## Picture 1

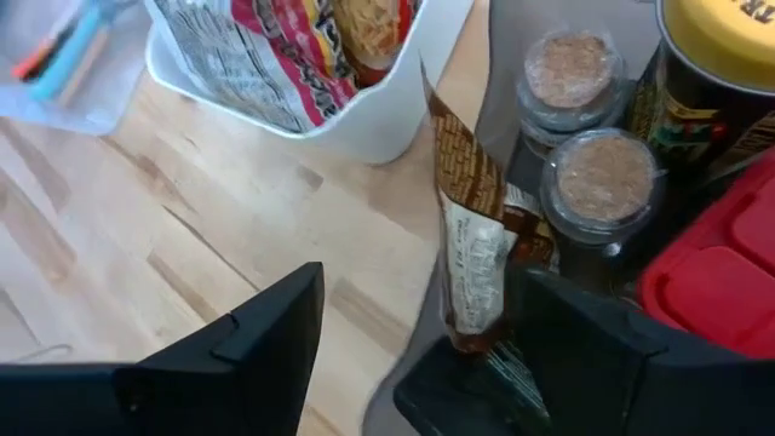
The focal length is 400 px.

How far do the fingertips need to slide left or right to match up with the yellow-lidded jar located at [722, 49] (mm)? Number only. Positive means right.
60
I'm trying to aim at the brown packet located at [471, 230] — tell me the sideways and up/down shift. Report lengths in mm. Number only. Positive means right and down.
16, -10
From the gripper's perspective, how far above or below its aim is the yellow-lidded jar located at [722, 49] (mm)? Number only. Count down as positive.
-60
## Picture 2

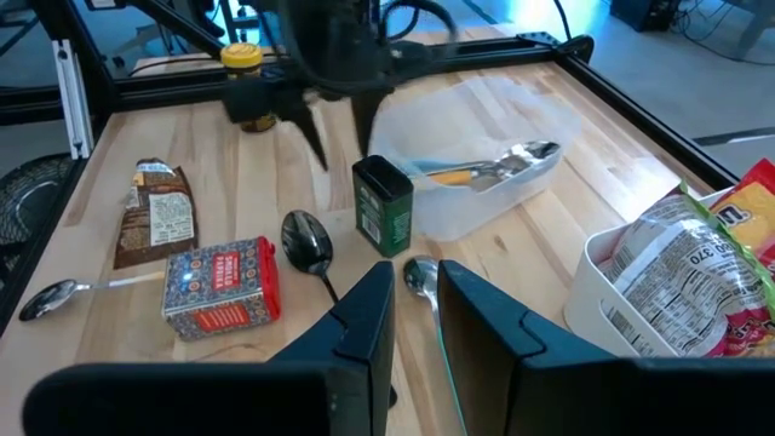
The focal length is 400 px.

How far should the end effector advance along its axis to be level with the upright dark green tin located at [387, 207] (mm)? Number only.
217
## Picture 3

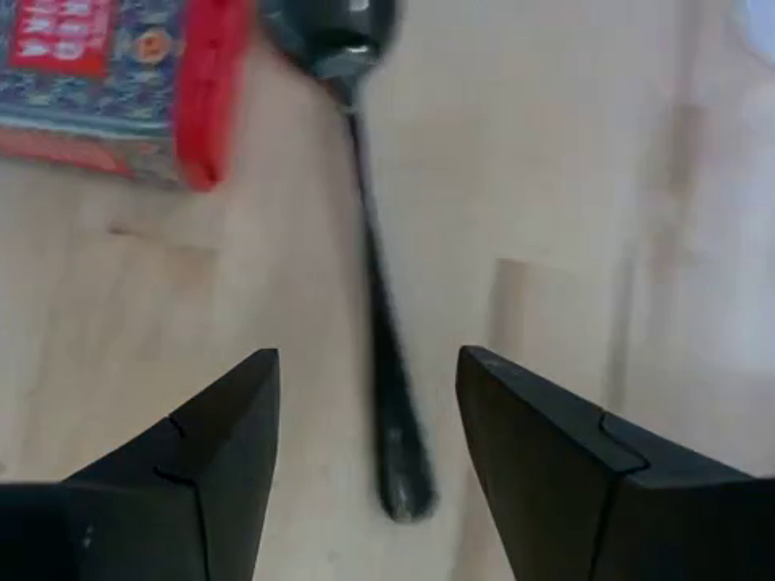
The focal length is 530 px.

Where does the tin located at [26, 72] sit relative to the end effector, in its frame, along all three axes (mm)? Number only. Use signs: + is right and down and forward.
-78, -60, 29
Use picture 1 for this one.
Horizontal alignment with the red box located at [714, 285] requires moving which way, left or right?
right
